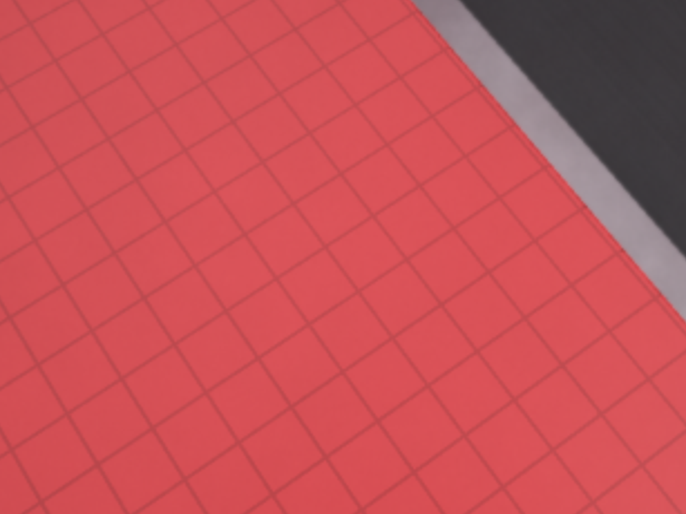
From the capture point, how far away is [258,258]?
27.6 cm

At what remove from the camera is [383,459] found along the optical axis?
0.247m

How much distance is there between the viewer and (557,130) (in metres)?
0.998

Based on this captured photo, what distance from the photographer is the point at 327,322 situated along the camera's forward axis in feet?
0.872

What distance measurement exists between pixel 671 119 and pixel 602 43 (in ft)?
0.362

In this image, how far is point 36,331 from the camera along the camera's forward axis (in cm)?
27.2

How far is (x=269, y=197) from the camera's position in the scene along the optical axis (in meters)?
0.285

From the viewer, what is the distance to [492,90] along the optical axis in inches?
40.38

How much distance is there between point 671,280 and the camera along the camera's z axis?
0.913 meters

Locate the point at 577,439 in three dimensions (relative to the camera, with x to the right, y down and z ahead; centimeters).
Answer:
(7.4, 5.7, 24.5)

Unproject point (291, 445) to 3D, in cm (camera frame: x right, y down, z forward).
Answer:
(-1.6, 6.0, 25.1)

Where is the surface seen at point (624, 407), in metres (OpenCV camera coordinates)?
(0.090, 0.048, 0.247)

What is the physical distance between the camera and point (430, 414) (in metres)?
0.251
